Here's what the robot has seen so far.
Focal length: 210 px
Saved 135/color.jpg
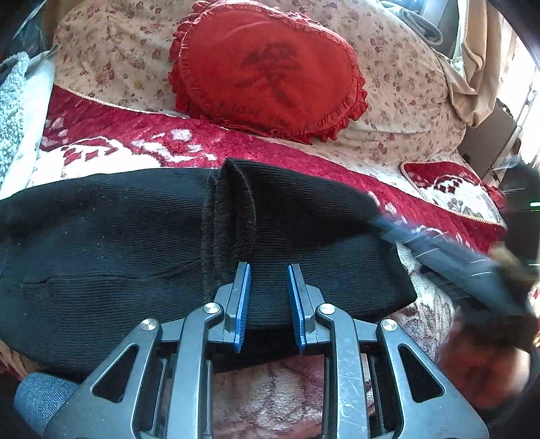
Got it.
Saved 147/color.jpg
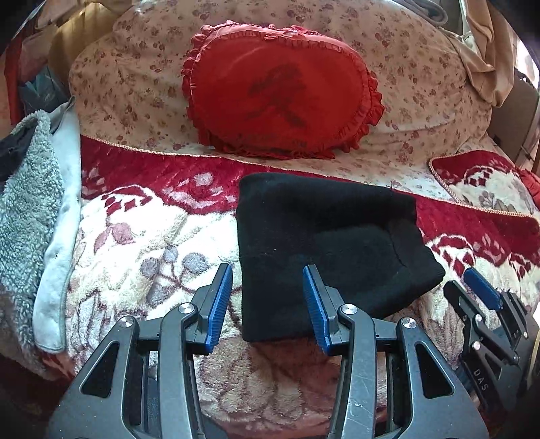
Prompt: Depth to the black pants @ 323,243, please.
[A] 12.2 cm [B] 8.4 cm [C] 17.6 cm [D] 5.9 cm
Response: C

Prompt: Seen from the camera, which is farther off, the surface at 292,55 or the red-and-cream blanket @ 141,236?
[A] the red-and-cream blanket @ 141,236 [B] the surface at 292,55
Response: B

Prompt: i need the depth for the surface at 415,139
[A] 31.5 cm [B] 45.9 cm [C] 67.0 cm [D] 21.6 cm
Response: B

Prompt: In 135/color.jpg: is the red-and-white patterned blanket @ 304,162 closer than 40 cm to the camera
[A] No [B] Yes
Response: B

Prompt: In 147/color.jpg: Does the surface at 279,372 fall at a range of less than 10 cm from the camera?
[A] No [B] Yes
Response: A

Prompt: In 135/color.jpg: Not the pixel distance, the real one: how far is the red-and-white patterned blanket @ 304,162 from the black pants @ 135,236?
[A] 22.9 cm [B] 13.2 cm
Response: A

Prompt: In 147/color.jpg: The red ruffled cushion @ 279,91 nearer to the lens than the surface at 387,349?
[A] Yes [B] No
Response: B

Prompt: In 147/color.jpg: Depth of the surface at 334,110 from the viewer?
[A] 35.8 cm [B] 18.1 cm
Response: A

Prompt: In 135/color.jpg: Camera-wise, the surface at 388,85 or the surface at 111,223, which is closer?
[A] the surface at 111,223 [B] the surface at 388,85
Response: A

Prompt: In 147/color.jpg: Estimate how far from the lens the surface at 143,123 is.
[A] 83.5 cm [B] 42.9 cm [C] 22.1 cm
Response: B

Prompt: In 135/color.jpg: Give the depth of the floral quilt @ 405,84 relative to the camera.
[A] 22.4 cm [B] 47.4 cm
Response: B

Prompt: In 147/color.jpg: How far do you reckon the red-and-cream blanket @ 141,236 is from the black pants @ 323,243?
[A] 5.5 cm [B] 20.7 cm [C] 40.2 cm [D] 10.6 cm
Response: B

